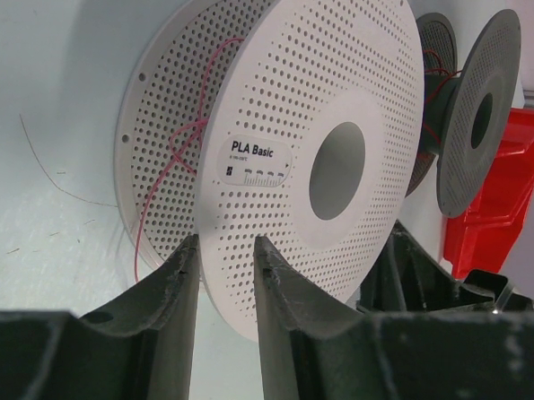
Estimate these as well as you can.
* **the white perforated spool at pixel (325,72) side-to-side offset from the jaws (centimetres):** right by 4.4
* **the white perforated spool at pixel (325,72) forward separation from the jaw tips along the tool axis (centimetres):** 7.1
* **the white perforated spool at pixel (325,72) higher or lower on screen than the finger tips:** higher
